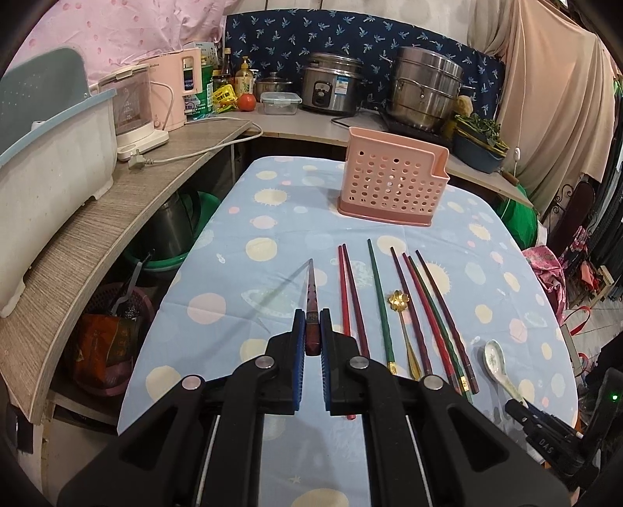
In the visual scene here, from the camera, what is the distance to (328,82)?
738mm

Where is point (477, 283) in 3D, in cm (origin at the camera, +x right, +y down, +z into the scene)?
(27.7, 5.1, 32.9)

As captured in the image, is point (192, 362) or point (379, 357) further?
point (379, 357)

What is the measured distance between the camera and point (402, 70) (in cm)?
64.2

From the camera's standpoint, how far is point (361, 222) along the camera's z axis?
0.41 metres

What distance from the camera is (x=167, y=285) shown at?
556 millimetres

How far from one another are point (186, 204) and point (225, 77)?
2.011 ft

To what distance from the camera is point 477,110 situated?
0.82 m

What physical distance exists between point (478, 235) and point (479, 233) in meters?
0.01

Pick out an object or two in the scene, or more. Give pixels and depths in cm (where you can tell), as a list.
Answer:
- pink perforated basket [393, 183]: 37.1 cm
- dark red chopstick [311, 296]
- dotted blue tablecloth [272, 234]: 36.8 cm
- large pale tub [50, 176]
- curved wooden counter [97, 234]

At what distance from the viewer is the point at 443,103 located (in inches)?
26.06

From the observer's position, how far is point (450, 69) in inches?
21.85

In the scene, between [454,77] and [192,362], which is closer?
[192,362]

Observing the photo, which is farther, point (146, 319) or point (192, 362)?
point (146, 319)

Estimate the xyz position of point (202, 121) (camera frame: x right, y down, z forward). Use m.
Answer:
(-0.339, -0.405, 0.601)

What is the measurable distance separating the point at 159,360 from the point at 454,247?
0.49 meters

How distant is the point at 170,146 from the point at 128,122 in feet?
0.59

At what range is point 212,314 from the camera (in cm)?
25.9
